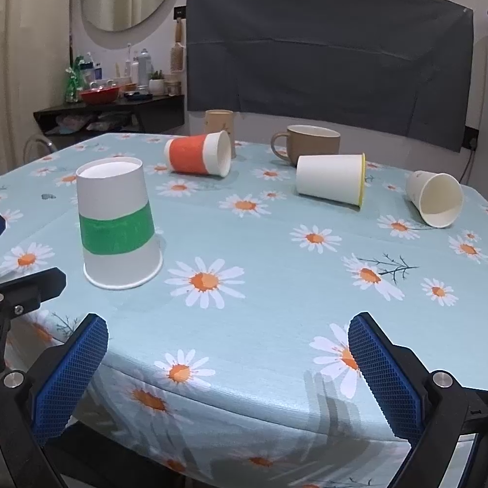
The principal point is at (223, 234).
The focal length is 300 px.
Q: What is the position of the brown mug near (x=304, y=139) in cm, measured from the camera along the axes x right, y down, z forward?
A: (13.6, -15.5, 47.5)
